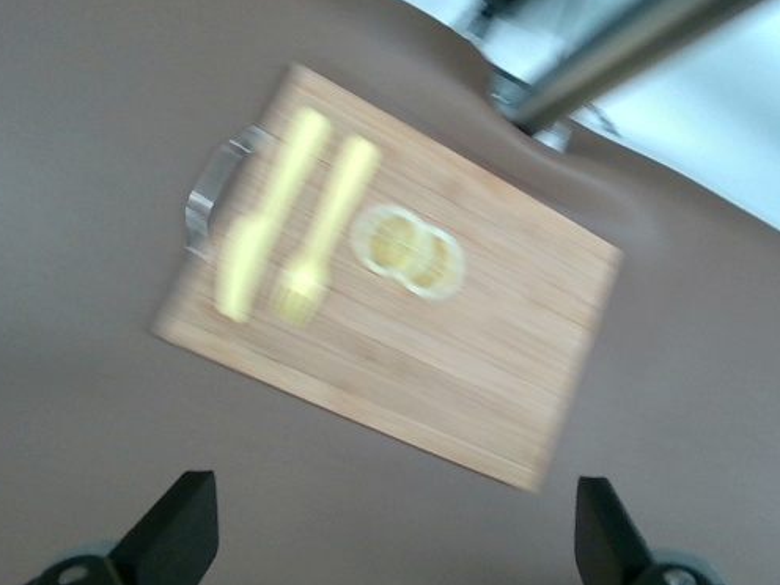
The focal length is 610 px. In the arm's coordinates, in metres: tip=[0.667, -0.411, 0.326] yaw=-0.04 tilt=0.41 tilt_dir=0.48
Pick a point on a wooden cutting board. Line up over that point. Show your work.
Wooden cutting board: pixel (467, 375)
Where the gripper would land: (273, 407)
Gap right in the image ≈ 0.157 m
Gap up in the image ≈ 0.020 m
Image right, in the arm's axes = (cos(yaw), sin(yaw)) = (cos(-0.04), sin(-0.04)) = (0.999, -0.040)
Image up, in the arm's axes = (-sin(yaw), cos(yaw)) = (0.040, 0.999)
Move = gap right * image right + gap up * image up = 0.157 * (0.999, -0.040) + 0.020 * (0.040, 0.999) = (0.158, 0.014) m
New position = tip + move = (0.667, -0.411) + (0.158, 0.014) = (0.825, -0.397) m
Length of the move = sqrt(0.158^2 + 0.014^2) = 0.159 m
Lined up to begin with (within 0.02 m)? 0.159 >= 0.02, so no
